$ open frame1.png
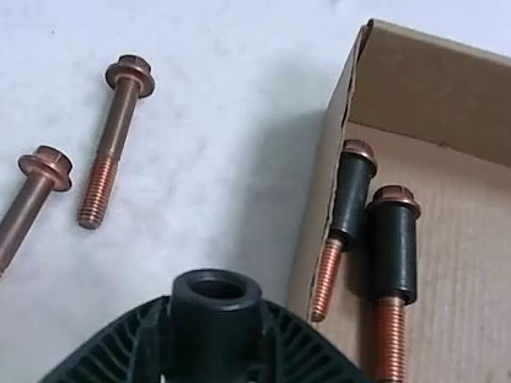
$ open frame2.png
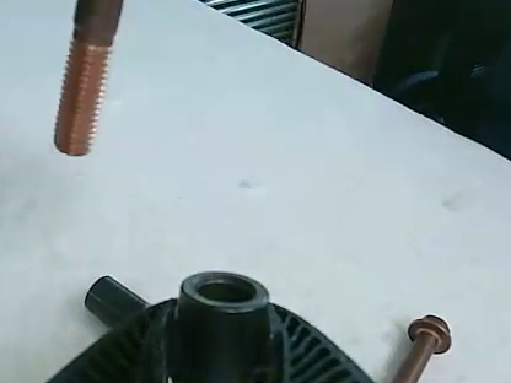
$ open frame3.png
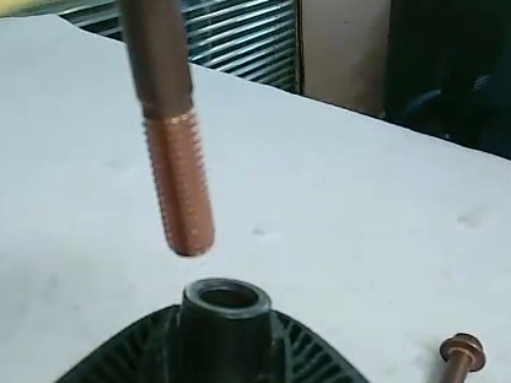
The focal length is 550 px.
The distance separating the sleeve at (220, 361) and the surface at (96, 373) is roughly 0.028 meters.
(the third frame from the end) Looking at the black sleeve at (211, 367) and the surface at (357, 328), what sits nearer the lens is the black sleeve at (211, 367).
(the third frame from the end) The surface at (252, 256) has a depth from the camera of 0.216 meters.
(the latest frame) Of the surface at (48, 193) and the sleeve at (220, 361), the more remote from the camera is the surface at (48, 193).
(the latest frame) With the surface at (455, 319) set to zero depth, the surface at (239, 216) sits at 0.074 meters.
